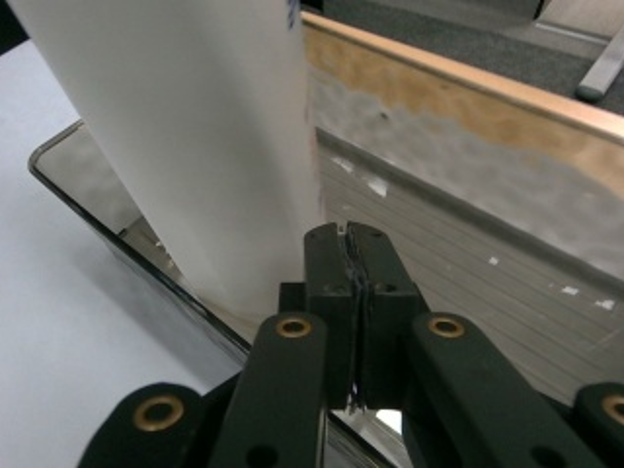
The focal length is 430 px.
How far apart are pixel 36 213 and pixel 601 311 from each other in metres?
0.331

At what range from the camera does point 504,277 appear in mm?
218

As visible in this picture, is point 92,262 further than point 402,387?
Yes

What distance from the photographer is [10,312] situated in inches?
9.19

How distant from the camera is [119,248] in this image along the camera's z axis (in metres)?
0.161

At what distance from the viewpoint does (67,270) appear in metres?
0.246

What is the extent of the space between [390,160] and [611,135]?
11.9 cm

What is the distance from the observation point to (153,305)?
0.229m

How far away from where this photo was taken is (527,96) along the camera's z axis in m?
0.183

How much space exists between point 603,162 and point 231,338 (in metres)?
0.167

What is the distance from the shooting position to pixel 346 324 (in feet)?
0.259

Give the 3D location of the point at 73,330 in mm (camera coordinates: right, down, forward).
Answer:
(-128, 52, 225)

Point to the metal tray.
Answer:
(88, 209)

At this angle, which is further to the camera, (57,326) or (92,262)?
(92,262)

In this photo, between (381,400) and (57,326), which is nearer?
(381,400)

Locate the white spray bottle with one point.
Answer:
(186, 147)

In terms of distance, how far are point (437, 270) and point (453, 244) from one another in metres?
0.018

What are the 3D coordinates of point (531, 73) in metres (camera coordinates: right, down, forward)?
(0.649, -0.477, 1.257)

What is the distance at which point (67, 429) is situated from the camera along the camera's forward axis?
197 mm
